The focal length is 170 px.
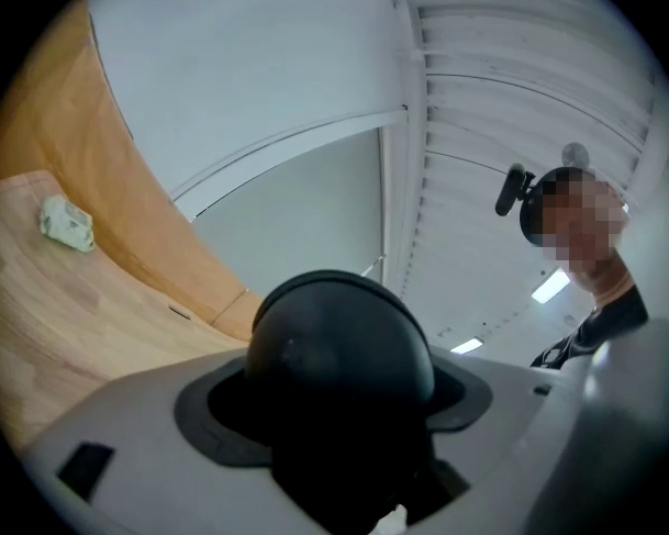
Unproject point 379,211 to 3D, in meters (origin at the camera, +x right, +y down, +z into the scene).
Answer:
(0.522, -0.653, 1.829)

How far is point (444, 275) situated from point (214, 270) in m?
2.71

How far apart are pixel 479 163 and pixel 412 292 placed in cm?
258.3

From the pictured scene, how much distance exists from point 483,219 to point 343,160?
1502 millimetres

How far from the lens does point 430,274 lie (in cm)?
245.7

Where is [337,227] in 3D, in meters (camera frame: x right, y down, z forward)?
(0.028, -0.349, 1.431)

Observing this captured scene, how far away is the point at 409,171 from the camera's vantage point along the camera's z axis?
4.542 feet

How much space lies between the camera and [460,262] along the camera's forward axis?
186.1 cm

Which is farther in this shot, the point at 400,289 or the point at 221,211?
the point at 400,289

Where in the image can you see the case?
[67, 224]

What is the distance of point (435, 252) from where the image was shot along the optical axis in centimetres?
209.9

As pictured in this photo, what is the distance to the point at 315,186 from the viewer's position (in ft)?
3.41

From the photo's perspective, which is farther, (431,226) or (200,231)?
(431,226)

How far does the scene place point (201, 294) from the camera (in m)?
0.62

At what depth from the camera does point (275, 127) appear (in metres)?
0.55

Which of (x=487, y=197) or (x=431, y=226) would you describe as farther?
(x=431, y=226)

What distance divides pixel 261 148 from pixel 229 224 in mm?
407

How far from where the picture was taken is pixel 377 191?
1.61m
